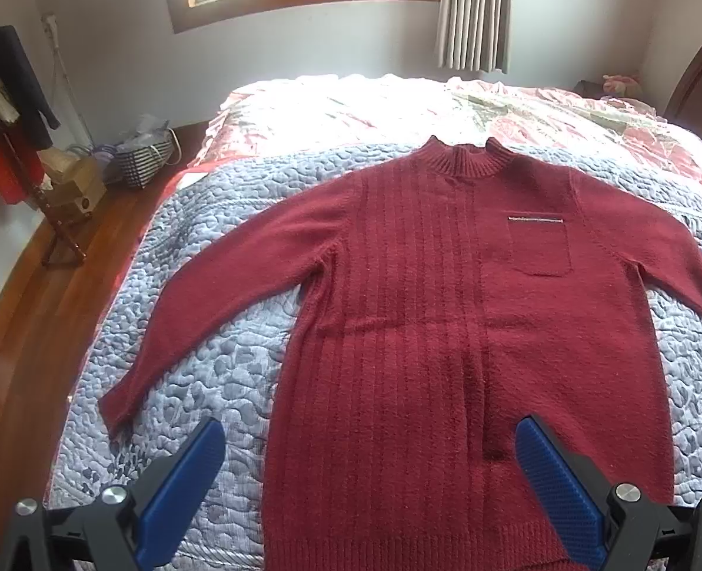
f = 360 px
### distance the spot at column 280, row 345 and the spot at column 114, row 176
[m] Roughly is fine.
2.3 m

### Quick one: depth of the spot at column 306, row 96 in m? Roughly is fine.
1.2 m

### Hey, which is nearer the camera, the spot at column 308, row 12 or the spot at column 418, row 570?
The spot at column 418, row 570

